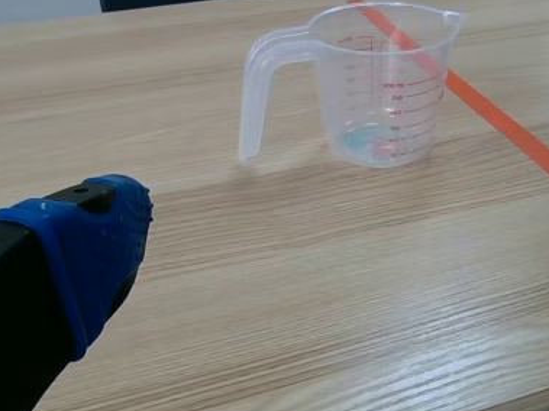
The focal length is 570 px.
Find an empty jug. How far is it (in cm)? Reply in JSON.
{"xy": [378, 87], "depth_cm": 33.2}
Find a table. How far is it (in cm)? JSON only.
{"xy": [220, 333], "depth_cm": 26.5}
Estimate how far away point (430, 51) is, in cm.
32.2
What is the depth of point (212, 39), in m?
0.571
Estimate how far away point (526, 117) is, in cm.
43.2
